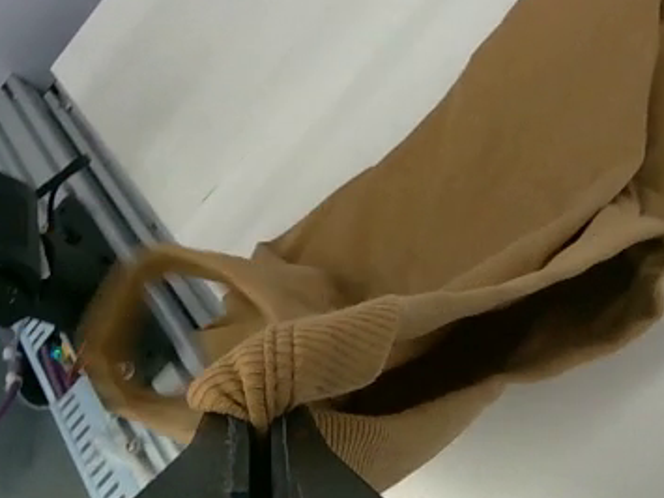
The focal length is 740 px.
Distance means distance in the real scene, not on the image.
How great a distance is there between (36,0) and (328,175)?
412mm

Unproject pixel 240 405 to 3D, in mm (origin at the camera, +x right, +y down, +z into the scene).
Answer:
(-16, 26, 122)

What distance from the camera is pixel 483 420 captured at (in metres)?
0.389

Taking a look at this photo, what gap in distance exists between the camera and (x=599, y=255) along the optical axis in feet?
1.131

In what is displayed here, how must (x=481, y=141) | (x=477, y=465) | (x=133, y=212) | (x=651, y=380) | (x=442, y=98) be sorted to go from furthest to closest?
1. (x=133, y=212)
2. (x=442, y=98)
3. (x=481, y=141)
4. (x=477, y=465)
5. (x=651, y=380)

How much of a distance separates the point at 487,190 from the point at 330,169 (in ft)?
0.390

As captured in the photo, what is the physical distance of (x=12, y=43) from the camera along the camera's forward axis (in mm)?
728

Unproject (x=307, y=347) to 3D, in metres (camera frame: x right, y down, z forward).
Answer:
(-0.005, 0.018, 0.135)

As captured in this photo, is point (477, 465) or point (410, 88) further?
point (410, 88)

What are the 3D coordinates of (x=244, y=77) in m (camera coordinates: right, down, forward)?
(-0.068, -0.131, 0.570)

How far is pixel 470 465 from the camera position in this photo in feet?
1.261

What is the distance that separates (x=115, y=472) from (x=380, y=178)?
276mm

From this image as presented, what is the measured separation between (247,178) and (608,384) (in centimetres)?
28.3

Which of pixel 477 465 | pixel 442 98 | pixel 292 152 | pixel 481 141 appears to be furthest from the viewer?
pixel 292 152

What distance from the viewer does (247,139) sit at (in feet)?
1.789

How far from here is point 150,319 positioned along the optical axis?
0.532 metres

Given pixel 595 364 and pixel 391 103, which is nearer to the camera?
pixel 595 364

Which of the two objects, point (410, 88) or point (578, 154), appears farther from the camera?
point (410, 88)

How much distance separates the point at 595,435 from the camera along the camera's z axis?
36.0cm

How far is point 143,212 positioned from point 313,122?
164 millimetres

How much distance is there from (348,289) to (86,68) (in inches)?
15.47

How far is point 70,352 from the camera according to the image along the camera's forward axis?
56.2 cm

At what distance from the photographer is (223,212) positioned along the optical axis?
53.2 cm
